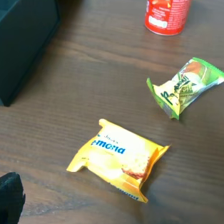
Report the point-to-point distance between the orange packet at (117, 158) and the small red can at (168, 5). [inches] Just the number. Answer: 9.3
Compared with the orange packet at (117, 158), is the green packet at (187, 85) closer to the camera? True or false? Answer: False.
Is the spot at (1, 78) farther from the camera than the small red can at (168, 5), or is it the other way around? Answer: small red can at (168, 5)
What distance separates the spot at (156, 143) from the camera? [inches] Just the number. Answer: 9.6
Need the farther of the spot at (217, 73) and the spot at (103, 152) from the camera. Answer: spot at (217, 73)
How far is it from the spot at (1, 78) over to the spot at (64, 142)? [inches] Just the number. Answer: 3.6
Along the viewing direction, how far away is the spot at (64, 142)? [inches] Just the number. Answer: 9.6
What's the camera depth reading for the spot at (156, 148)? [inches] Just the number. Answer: 8.4
